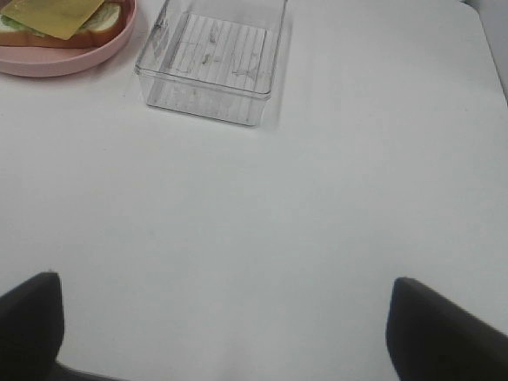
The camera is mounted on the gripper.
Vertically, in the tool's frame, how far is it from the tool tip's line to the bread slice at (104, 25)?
Estimate: 73 millimeters up.

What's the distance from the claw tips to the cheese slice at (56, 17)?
Looks like 449 millimeters.

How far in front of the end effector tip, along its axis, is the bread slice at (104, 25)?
Roughly 411 millimeters.

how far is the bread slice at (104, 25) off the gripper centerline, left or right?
Looks like 127 millimeters to the left.

